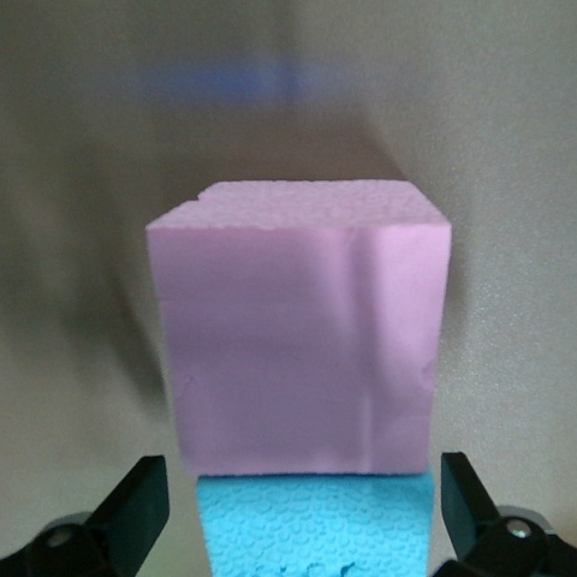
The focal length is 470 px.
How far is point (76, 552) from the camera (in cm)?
9.8
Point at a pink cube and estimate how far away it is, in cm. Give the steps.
Position in the image: (302, 289)
Endpoints: (163, 328), (438, 326)
Span in the image = √((438 − 163)² + (328 − 326)²) = 275 px
Physical span ≈ 5.8 cm
Distance = focal length × physical span / span in the image = 470 × 5.8 / 275 = 9.9 cm
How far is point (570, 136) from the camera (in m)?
0.139
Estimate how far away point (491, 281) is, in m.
0.156
